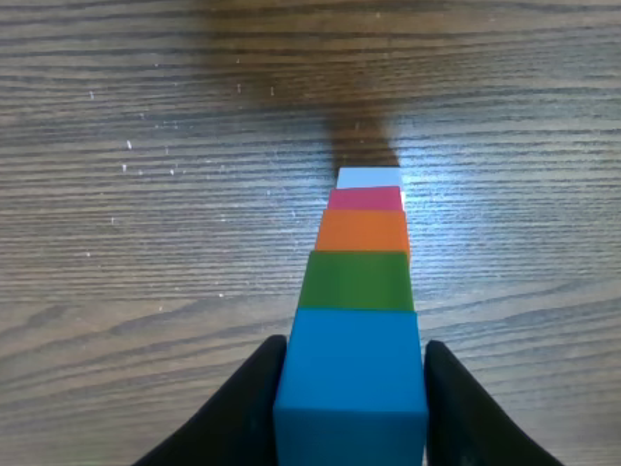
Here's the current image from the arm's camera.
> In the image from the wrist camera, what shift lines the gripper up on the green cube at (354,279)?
About 0.000 metres to the right and 0.014 metres up.
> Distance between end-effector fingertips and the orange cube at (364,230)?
roughly 0.038 metres
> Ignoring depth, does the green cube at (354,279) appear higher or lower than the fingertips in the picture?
In the picture, the green cube at (354,279) appears higher than the fingertips.
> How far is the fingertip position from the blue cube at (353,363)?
The blue cube at (353,363) is 0.020 metres away.
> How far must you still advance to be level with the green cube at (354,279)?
Roughly 0.011 metres.
